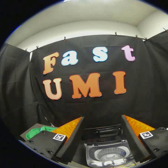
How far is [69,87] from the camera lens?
3.032 ft

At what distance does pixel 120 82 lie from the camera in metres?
0.85

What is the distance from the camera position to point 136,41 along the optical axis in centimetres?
81.5

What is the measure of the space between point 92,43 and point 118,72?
57.9 centimetres

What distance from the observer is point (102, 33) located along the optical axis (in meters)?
0.89

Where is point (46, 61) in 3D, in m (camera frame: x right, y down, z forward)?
(-0.575, -0.366, 0.951)

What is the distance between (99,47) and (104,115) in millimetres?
1054

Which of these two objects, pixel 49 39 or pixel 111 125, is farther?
pixel 49 39

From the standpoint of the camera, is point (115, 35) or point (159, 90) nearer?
point (159, 90)

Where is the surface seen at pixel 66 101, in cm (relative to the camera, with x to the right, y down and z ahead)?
(-23.7, 25.8, 94.5)

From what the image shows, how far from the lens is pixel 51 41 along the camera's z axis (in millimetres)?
975

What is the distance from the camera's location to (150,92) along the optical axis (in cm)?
76.9

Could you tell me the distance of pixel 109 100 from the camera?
34.26 inches

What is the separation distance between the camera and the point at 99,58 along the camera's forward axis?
0.88m

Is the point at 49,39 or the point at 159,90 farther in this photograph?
the point at 49,39

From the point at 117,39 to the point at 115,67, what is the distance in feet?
1.82

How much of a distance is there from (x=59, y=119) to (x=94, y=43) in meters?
1.38
